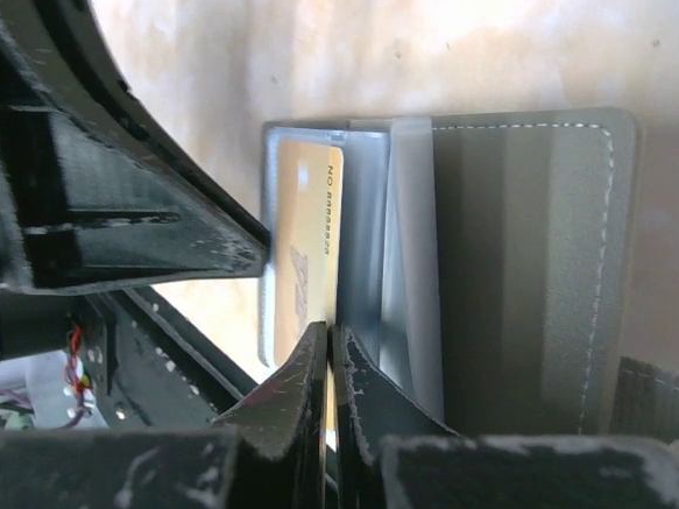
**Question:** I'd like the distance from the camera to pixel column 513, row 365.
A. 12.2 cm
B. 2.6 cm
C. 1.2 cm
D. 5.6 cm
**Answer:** A. 12.2 cm

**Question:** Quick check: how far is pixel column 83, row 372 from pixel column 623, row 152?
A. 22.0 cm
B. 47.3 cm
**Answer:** B. 47.3 cm

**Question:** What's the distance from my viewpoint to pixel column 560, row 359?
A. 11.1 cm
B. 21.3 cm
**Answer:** A. 11.1 cm

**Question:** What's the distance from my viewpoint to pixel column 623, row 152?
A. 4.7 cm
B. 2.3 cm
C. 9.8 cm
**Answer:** C. 9.8 cm

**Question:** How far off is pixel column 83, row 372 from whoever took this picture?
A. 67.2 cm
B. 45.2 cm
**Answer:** B. 45.2 cm

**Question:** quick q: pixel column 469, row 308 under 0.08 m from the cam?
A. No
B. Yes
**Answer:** A. No

